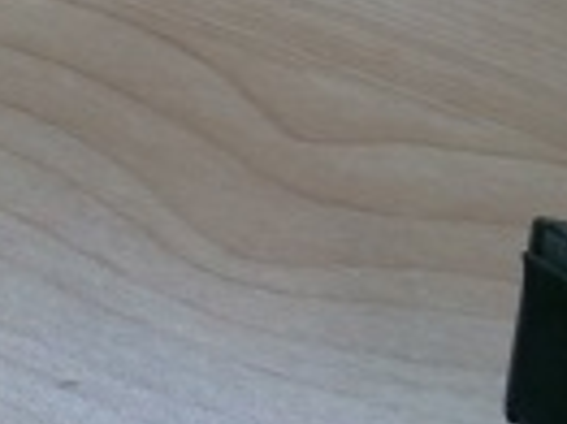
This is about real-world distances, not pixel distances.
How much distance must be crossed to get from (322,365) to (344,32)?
0.209 feet

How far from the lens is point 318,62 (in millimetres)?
168

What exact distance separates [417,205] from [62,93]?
2.38 inches

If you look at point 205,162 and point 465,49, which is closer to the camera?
point 205,162

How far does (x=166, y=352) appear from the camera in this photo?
135mm

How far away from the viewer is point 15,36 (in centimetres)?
15.7

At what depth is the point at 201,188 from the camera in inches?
5.90

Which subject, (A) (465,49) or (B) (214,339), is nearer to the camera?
(B) (214,339)

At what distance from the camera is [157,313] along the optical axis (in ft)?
0.45

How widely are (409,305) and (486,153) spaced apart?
0.03m

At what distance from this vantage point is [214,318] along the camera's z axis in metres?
0.14

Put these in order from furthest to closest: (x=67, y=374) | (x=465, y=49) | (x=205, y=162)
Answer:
(x=465, y=49)
(x=205, y=162)
(x=67, y=374)

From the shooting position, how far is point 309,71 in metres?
0.17

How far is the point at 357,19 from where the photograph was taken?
175 millimetres

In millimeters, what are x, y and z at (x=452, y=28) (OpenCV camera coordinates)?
(29, -33, 179)

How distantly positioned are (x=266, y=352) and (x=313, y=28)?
63mm

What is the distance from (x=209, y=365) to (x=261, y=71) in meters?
0.06

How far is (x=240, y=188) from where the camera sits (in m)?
0.15

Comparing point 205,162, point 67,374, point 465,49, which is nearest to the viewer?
point 67,374

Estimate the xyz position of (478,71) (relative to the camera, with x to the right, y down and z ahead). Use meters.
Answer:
(0.033, -0.025, 0.175)

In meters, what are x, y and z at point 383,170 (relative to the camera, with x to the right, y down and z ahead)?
(0.015, -0.007, 0.159)

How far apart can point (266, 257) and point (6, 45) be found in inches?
2.26
